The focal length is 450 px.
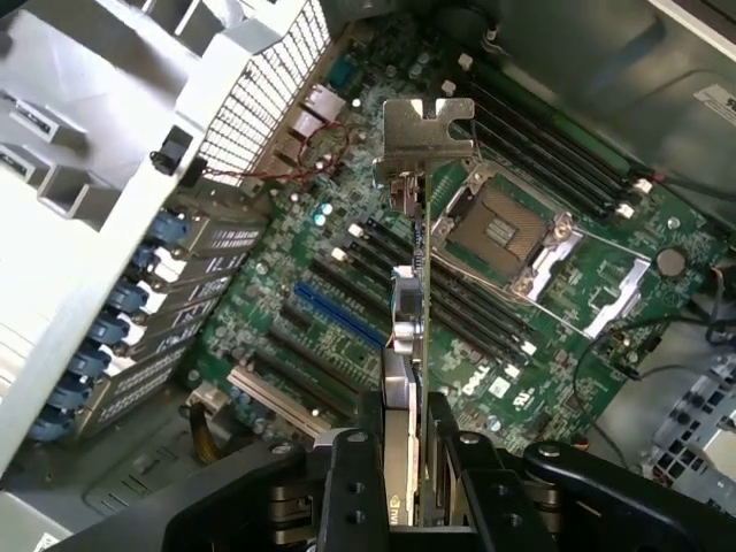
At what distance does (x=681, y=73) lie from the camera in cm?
20.8

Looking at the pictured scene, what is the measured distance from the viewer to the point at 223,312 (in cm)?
34.5

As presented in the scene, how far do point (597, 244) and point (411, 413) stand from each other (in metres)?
0.247

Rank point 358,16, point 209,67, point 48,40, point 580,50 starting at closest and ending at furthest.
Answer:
point 209,67, point 580,50, point 358,16, point 48,40

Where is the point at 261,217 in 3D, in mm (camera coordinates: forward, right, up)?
(319, -74, 45)

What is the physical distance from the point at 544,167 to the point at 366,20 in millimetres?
157

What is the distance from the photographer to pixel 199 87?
0.585 ft

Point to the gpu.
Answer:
(405, 323)

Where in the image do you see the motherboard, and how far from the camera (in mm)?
[288, 265], 337 mm

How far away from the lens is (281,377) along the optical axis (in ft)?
1.128

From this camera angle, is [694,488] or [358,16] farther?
[694,488]

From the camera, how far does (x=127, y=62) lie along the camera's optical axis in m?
0.340

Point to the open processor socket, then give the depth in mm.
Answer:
[500,230], 324 mm

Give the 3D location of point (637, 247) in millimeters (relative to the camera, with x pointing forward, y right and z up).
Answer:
(321, 194, 24)

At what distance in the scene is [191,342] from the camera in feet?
1.120

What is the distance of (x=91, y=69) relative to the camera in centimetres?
34.1

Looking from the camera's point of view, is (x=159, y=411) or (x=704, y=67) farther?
(x=159, y=411)

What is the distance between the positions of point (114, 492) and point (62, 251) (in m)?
0.210

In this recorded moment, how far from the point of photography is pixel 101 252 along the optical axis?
18.7 cm

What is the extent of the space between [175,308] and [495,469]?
0.223 m
